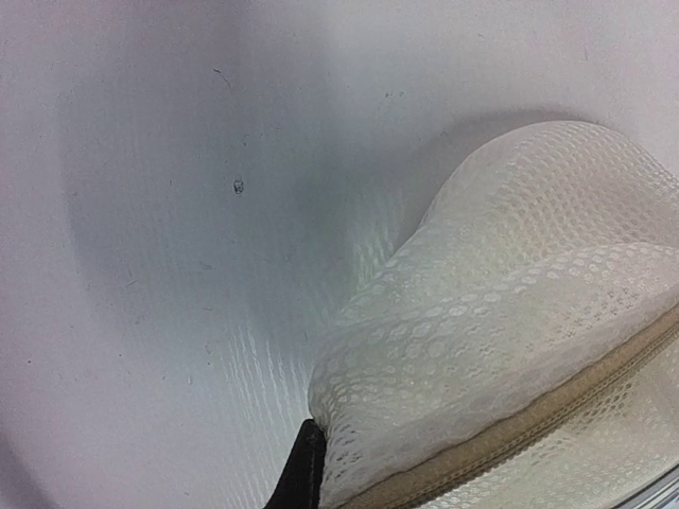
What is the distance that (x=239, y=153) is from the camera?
0.401 ft

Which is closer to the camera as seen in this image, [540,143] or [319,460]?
[319,460]

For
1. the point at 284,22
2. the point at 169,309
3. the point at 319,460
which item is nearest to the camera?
the point at 319,460

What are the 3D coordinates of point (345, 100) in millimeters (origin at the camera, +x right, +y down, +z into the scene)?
(5, -52, 120)

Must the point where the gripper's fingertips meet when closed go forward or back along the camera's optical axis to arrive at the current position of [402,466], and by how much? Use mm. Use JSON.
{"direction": "back", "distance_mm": 40}

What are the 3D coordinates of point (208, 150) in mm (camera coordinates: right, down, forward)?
(-43, -35, 121)

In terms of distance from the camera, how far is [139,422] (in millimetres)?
147

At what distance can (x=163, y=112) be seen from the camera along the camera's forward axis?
11.6cm

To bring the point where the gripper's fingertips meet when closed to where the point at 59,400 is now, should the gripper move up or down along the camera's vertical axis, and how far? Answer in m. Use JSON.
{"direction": "down", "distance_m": 0.027}

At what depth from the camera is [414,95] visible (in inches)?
4.78

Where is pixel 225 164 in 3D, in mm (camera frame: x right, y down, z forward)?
(-37, -30, 123)

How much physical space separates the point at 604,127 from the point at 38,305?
272 mm

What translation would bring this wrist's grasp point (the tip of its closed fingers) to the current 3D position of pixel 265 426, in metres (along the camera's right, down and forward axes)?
(-0.029, 0.029, 0.058)

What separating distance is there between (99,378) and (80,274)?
0.05 metres

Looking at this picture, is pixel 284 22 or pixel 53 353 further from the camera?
pixel 53 353

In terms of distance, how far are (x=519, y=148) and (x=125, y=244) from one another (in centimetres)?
15.5

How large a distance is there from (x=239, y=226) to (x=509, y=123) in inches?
4.40

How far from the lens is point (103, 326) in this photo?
0.13m

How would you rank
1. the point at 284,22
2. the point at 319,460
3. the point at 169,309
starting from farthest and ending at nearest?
the point at 169,309
the point at 284,22
the point at 319,460

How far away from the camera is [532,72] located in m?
0.12

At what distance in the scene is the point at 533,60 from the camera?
0.12m

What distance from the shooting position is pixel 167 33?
109mm

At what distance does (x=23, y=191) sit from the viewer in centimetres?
11.7

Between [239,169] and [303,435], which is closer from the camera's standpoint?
[303,435]

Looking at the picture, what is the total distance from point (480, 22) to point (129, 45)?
136 millimetres

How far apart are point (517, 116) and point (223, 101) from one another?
113mm

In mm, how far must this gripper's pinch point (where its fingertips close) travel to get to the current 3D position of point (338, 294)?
57
